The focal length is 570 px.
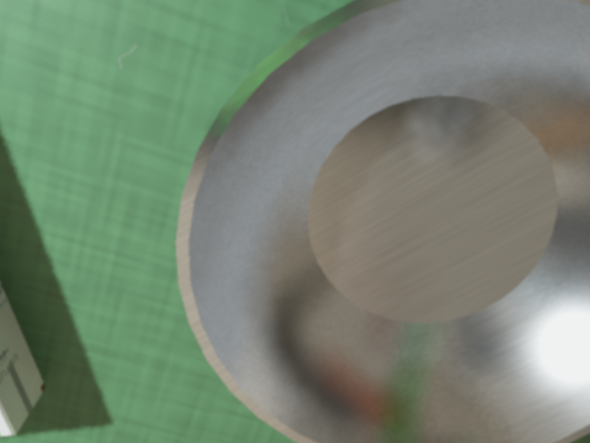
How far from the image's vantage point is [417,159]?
16.2cm

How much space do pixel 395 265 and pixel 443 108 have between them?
0.051 metres

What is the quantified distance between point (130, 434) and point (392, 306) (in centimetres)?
11.0

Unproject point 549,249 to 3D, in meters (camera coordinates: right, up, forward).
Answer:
(0.078, -0.009, 0.171)

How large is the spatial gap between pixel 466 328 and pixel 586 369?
36 millimetres

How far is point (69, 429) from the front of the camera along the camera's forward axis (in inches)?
8.44

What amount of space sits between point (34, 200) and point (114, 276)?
3.3 centimetres

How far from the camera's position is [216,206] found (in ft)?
0.473

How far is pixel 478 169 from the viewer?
0.162 m

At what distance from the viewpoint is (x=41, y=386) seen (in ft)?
0.665

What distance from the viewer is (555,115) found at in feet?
0.491

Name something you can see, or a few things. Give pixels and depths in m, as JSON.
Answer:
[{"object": "bowl", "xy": [449, 223], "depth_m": 0.170}]

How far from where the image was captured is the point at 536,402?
170mm

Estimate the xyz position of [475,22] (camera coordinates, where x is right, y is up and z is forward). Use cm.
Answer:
(4.1, 4.5, 12.8)

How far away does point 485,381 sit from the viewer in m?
0.178

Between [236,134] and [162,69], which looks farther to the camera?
[162,69]
